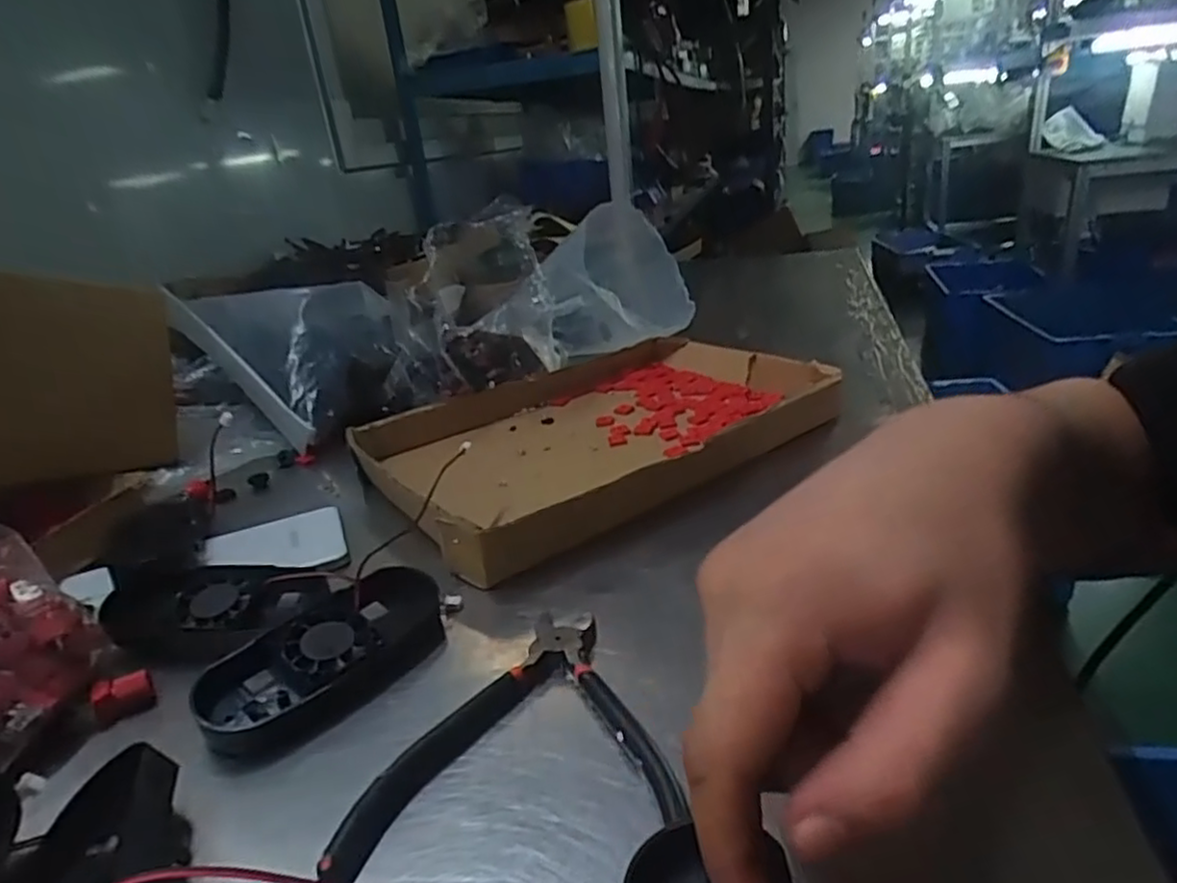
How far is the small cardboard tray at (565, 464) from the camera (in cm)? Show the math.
Edge pixels: (399, 508), (841, 370)
Physical size ≈ 34.7 cm
Size in the image = √((841 − 399)² + (508 − 370)²) = 463 px
Focal length ≈ 700 px
Depth = focal length × physical size ÷ size in the image = 700 × 34.7 ÷ 463 = 52.5 cm
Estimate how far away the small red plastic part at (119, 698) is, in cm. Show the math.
Edge pixels: (91, 707), (155, 689)
Physical size ≈ 3.0 cm
Size in the image = √((155 − 91)² + (707 − 689)²) = 66 px
Depth = focal length × physical size ÷ size in the image = 700 × 3.0 ÷ 66 = 31.8 cm
